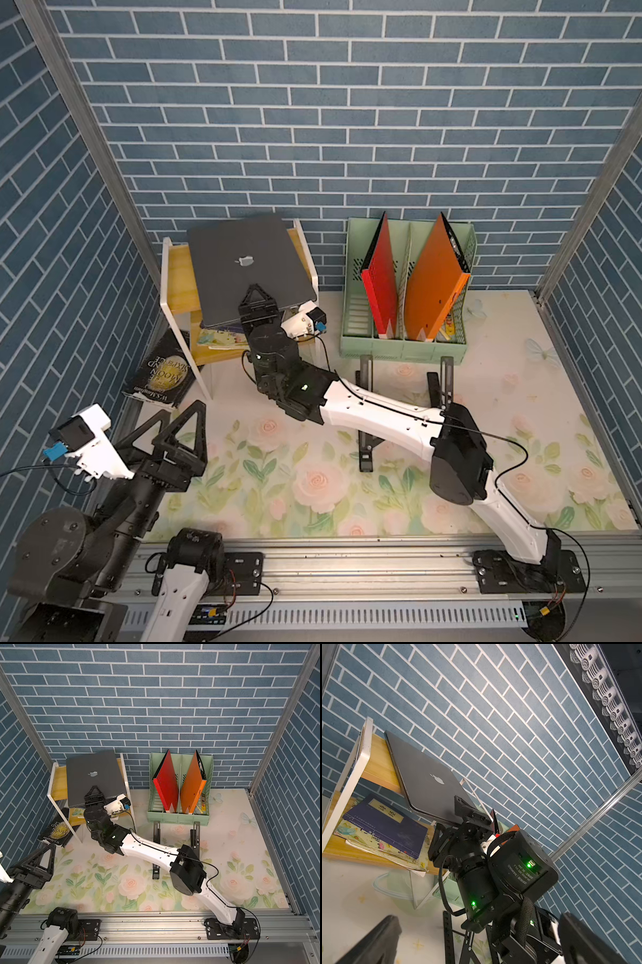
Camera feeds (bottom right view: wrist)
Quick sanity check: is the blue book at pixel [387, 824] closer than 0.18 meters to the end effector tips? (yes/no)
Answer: no
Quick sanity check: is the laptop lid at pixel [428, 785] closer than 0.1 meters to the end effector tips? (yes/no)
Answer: no
